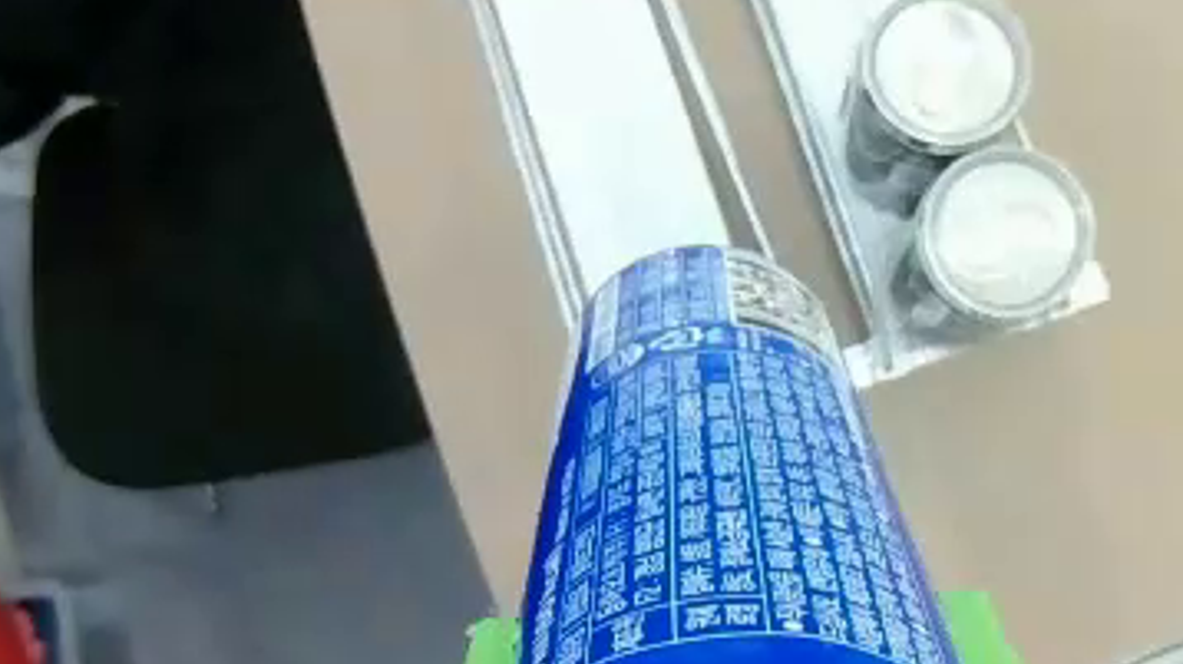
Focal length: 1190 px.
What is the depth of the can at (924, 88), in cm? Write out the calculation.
Actual size ~ 5.2 cm
Edges: (865, 29), (980, 144)
Size in the image = sqrt((980 - 865)**2 + (144 - 29)**2) = 163 px
Depth = focal length * actual size / size in the image = 1190 * 5.2 / 163 = 38.0 cm
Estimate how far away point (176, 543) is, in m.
1.441
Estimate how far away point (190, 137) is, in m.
1.040
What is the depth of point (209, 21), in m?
0.994
